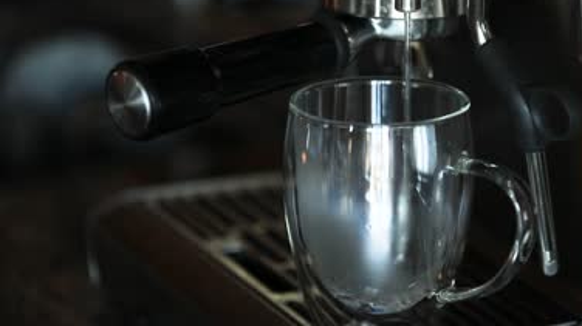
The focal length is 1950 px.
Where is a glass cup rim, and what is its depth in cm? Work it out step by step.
Pixel: (387, 82)
Opposite edges: (290, 101), (469, 102)
Size in pixels = sqrt((469 - 290)**2 + (102 - 101)**2) = 179 px
True size ~ 8.1 cm
Distance = focal length * true size / size in pixels = 1950 * 8.1 / 179 = 88.2 cm
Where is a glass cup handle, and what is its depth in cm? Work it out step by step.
Pixel: (520, 227)
Opposite edges: (489, 294), (503, 167)
Size in pixels = sqrt((503 - 489)**2 + (294 - 167)**2) = 128 px
True size ~ 5.7 cm
Distance = focal length * true size / size in pixels = 1950 * 5.7 / 128 = 86.8 cm
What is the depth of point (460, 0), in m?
0.90
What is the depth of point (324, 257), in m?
0.88
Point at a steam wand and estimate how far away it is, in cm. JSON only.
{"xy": [523, 105], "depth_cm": 88.8}
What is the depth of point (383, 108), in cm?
91.3
